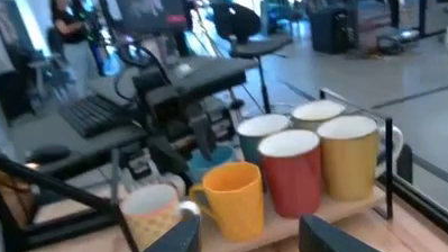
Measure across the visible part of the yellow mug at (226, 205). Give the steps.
Physical size: about 11.5 cm
Endpoints: (226, 163), (226, 237)
Size in pixels = 237 - 163 = 74 px
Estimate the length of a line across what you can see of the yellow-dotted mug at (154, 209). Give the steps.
Physical size: about 7.7 cm
Endpoints: (129, 226), (178, 195)
Size in pixels = sqrt((178 - 129)^2 + (226 - 195)^2) = 58 px
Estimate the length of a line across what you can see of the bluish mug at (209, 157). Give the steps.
Physical size: about 8.2 cm
Endpoints: (189, 171), (229, 146)
Size in pixels = sqrt((229 - 189)^2 + (171 - 146)^2) = 47 px
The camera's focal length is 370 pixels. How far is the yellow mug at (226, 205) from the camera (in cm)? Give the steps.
Distance from the camera = focal length * physical size / size in pixels = 370 * 11.5 / 74 = 57.5 cm
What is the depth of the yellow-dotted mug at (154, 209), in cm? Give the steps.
Distance from the camera = focal length * physical size / size in pixels = 370 * 7.7 / 58 = 49.1 cm
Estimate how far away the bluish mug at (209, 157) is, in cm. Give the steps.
Distance from the camera = focal length * physical size / size in pixels = 370 * 8.2 / 47 = 64.6 cm
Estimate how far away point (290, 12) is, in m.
5.173
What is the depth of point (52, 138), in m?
1.149
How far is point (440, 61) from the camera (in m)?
3.773
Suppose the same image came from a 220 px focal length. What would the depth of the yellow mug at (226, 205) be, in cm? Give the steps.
Distance from the camera = focal length * physical size / size in pixels = 220 * 11.5 / 74 = 34.2 cm
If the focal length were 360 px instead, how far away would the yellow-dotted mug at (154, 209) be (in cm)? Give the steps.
Distance from the camera = focal length * physical size / size in pixels = 360 * 7.7 / 58 = 47.8 cm
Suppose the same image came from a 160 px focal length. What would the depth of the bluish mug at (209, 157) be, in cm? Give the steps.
Distance from the camera = focal length * physical size / size in pixels = 160 * 8.2 / 47 = 27.9 cm
